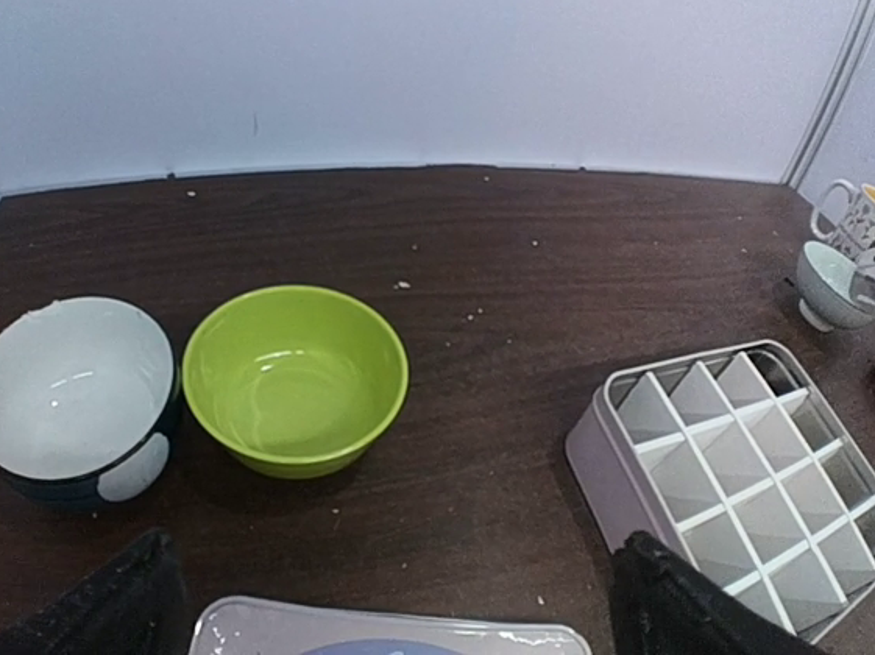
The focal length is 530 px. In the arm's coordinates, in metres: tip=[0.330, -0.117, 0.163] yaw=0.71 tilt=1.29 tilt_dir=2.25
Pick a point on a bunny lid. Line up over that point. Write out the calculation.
Bunny lid: pixel (379, 633)
Going straight down, the gripper lands: below the picture
Error right in the picture ~ 0.008 m
Error up in the picture ~ 0.019 m
Picture right, in the arm's axes = (cos(yaw), sin(yaw)) = (cos(0.71), sin(0.71)) = (0.758, 0.652)
Picture up, in the arm's axes = (-sin(yaw), cos(yaw)) = (-0.652, 0.758)
Move = error right * picture right + error up * picture up = 0.008 * (0.758, 0.652) + 0.019 * (-0.652, 0.758) = (-0.006, 0.020) m
Target = tip + move = (0.330, -0.117) + (-0.006, 0.020) = (0.324, -0.097) m
Length of the move = sqrt((-0.006)**2 + 0.020**2) = 0.021 m
Already lined up (within 0.02 m)? 0.021 >= 0.02, so no
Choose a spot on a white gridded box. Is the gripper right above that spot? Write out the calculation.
White gridded box: pixel (732, 468)
Going straight down, the gripper lands: below the picture
Error right in the picture ~ 0.210 m
Error up in the picture ~ 0.092 m
Picture right, in the arm's axes = (cos(yaw), sin(yaw)) = (cos(0.71), sin(0.71)) = (0.758, 0.652)
Picture up, in the arm's axes = (-sin(yaw), cos(yaw)) = (-0.652, 0.758)
Move = error right * picture right + error up * picture up = 0.210 * (0.758, 0.652) + 0.092 * (-0.652, 0.758) = (0.099, 0.207) m
Target = tip + move = (0.330, -0.117) + (0.099, 0.207) = (0.429, 0.090) m
Length of the move = sqrt(0.099**2 + 0.207**2) = 0.229 m
Lined up (within 0.02 m)? 0.229 >= 0.02, so no
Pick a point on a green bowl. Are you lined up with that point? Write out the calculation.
Green bowl: pixel (294, 375)
Going straight down, the gripper lands: below the picture
Error right in the picture ~ -0.047 m
Error up in the picture ~ 0.160 m
Picture right, in the arm's axes = (cos(yaw), sin(yaw)) = (cos(0.71), sin(0.71)) = (0.758, 0.652)
Picture up, in the arm's axes = (-sin(yaw), cos(yaw)) = (-0.652, 0.758)
Move = error right * picture right + error up * picture up = -0.047 * (0.758, 0.652) + 0.160 * (-0.652, 0.758) = (-0.140, 0.091) m
Target = tip + move = (0.330, -0.117) + (-0.140, 0.091) = (0.190, -0.026) m
Length of the move = sqrt((-0.140)**2 + 0.091**2) = 0.167 m
Lined up (within 0.02 m)? 0.167 >= 0.02, so no
